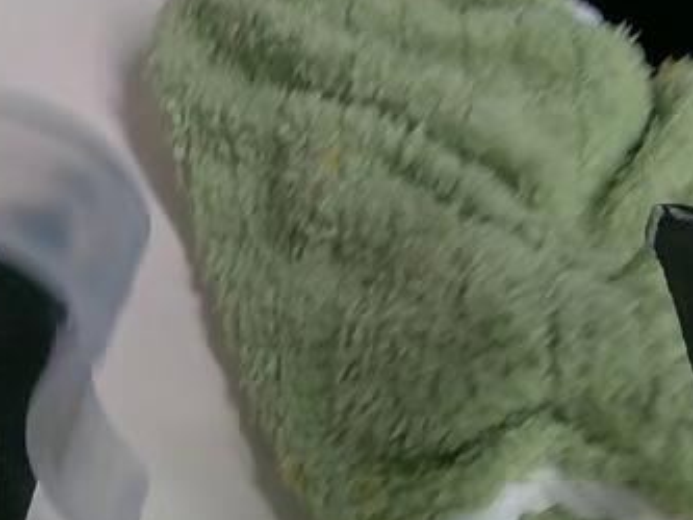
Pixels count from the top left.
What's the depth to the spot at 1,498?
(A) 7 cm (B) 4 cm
A
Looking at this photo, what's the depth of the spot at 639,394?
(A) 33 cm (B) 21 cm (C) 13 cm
C
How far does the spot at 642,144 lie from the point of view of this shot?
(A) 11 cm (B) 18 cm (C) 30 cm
B
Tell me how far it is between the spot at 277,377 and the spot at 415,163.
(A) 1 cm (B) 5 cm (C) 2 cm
B
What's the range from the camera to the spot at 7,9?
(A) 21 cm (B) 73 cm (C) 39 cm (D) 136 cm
A
